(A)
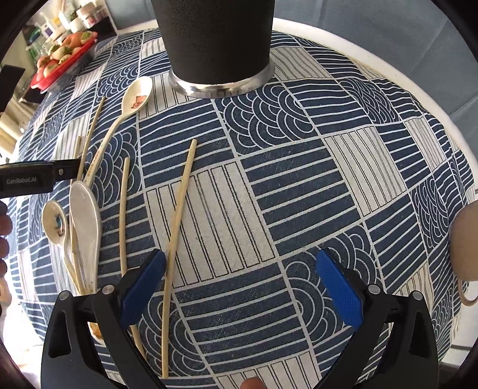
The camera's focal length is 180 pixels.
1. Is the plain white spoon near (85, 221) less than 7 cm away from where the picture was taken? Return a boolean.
false
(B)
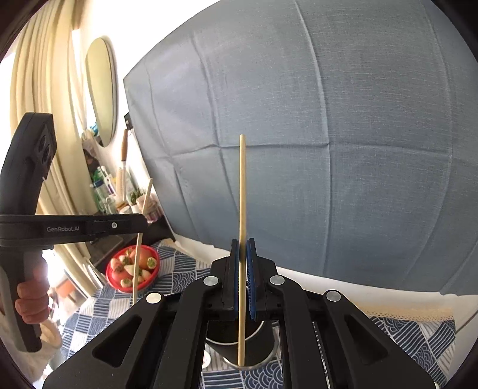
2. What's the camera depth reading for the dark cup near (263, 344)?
approximately 20.1 cm
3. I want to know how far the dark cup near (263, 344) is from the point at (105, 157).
approximately 115.2 cm
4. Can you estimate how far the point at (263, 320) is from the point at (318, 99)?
approximately 26.5 cm
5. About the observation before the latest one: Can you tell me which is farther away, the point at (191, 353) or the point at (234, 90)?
the point at (234, 90)
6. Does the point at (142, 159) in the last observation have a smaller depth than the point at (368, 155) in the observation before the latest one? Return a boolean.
false
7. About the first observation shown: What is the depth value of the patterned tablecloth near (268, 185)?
approximately 12.7 cm
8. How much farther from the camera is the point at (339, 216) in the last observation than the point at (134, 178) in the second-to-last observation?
15.0 cm
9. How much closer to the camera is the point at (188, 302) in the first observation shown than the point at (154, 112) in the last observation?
31.9 cm
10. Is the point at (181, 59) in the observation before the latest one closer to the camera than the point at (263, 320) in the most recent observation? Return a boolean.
false
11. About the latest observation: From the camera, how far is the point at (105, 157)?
approximately 86.6 cm
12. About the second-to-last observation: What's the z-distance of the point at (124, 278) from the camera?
approximately 7.3 cm
